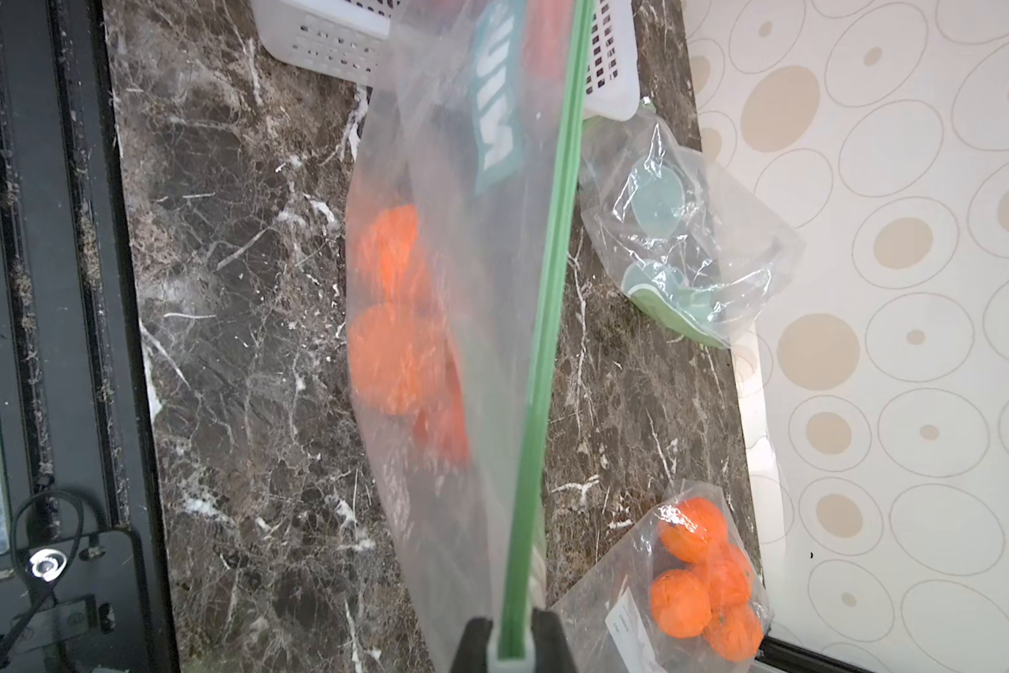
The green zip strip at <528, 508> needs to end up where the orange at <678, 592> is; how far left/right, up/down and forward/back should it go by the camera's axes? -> 180 mm right; 192 mm down; 405 mm forward
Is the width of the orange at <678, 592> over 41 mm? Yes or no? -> yes
